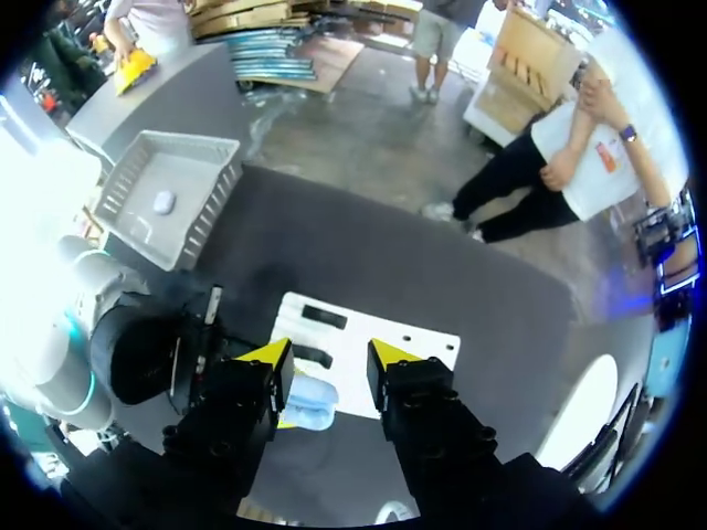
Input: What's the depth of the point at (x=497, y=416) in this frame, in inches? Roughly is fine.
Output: 12 inches.
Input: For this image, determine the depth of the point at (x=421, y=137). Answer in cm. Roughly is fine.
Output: 127 centimetres.
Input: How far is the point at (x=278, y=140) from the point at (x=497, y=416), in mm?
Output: 1534 millimetres.
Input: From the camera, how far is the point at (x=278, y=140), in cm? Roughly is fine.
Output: 124 centimetres.
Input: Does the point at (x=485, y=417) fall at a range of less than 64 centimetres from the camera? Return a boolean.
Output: True
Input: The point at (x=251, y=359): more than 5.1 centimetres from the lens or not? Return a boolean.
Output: True
